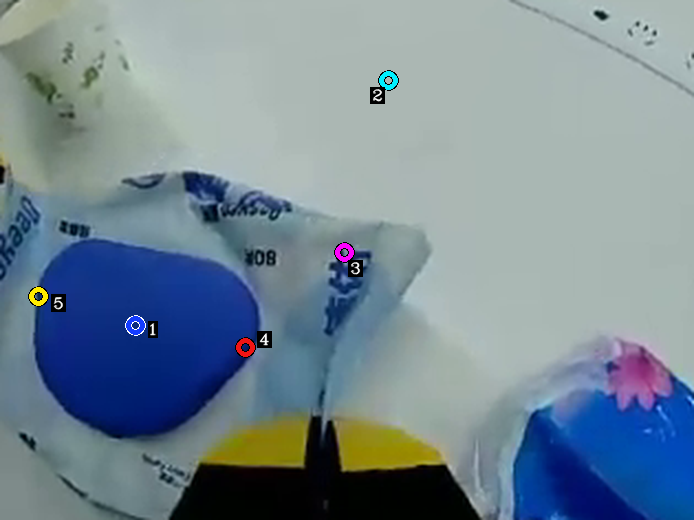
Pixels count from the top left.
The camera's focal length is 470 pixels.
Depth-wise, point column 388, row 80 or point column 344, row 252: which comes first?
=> Comparing how far point column 388, row 80 and point column 344, row 252 are from the camera, the nearer is point column 344, row 252.
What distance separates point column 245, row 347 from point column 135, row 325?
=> The vector from point column 245, row 347 to point column 135, row 325 has a length of 1.8 inches.
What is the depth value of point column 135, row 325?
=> Point column 135, row 325 lies at roughly 6.2 inches from the camera.
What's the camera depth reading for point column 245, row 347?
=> Point column 245, row 347 is at a depth of 5.8 inches.
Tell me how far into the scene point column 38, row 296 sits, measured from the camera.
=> Relative to the camera, point column 38, row 296 sits at a depth of 6.9 inches.
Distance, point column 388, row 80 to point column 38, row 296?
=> The Euclidean distance from point column 388, row 80 to point column 38, row 296 measures 7.9 inches.
